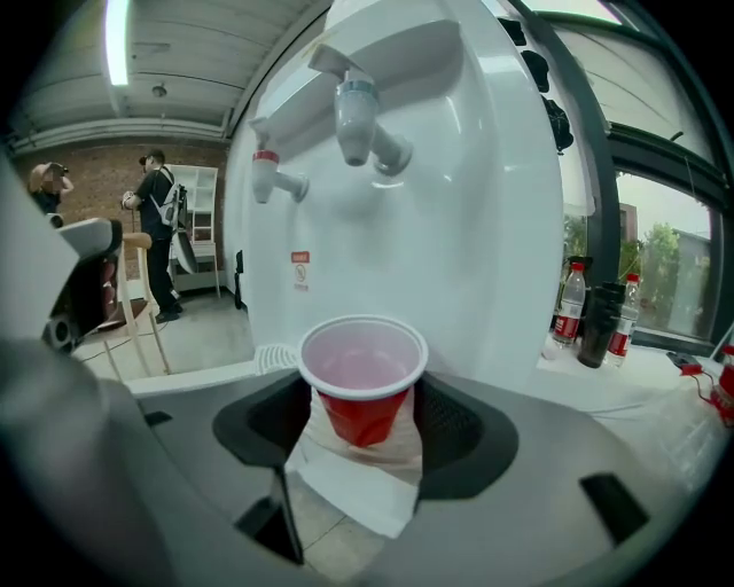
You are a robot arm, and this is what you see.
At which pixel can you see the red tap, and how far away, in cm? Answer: (268, 171), 12.4 cm
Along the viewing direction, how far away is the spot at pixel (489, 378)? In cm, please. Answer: 8.3
